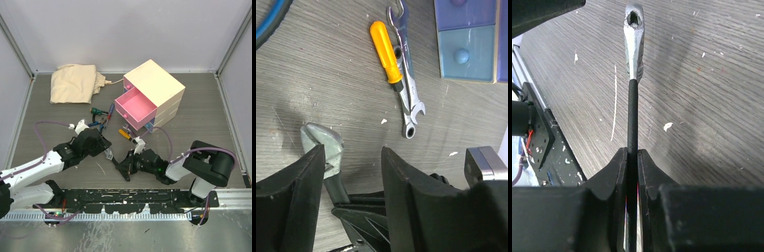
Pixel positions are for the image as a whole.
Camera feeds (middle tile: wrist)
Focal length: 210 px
the orange-handled screwdriver near (386, 51)-the silver spanner near (412, 95) closer to camera:
The orange-handled screwdriver.
breadth of the light-blue drawer near (465, 52):
7.4 centimetres.
Euclidean distance the orange-handled screwdriver near (386, 51) to the blue drawer near (463, 13):
12.3 centimetres.
